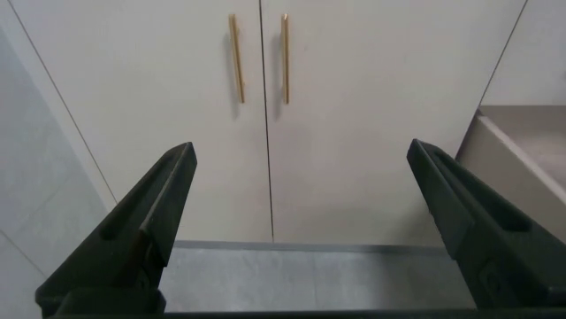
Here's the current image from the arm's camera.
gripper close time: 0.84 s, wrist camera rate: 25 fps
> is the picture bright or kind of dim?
it's kind of dim, with soft, muted lighting.
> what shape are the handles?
long, thin vertical bars
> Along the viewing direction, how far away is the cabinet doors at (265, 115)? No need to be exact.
The depth is 0.57 meters.
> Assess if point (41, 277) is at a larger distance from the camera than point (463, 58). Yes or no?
yes
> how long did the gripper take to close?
0.84 s
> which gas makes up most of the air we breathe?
nitrogen
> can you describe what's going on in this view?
the camera faces a pair of closed pale cabinet doors with slim gold-coloured handles, above a grey tiled floor. two black gripper fingers stick in from the lower left and right, and there's a pale open drawer or box-like thing at the right edge. nothing is being held between the fingers.
